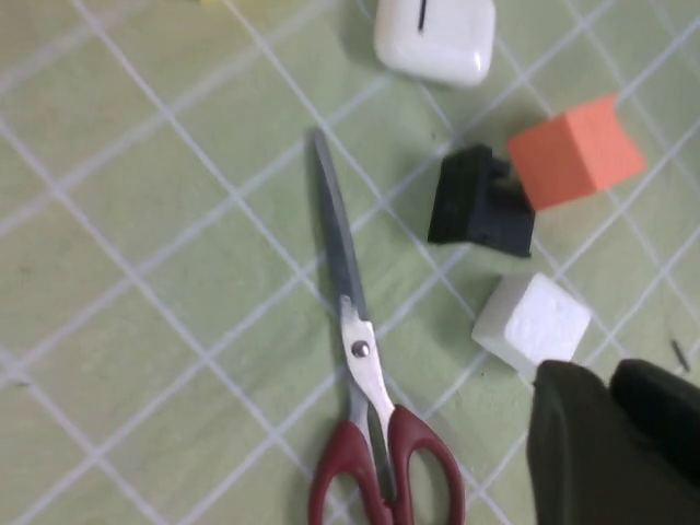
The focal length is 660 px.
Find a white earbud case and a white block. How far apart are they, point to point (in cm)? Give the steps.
White earbud case: pixel (433, 38), depth ≈ 26.6 cm
White block: pixel (533, 322), depth ≈ 26.1 cm
Offset in the image plane ≈ 12.0 cm
Depth offset = 26.6 - 26.1 = 0.5 cm
Total distance = sqrt(offset in the image plane^2 + depth offset^2) = sqrt(12.0^2 + 0.5^2) = 12.0 cm
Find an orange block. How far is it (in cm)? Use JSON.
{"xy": [571, 151], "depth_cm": 24.5}
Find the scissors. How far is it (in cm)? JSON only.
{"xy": [366, 405], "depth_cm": 25.7}
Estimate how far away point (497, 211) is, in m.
0.260
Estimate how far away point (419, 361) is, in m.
0.271
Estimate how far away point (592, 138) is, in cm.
24.5
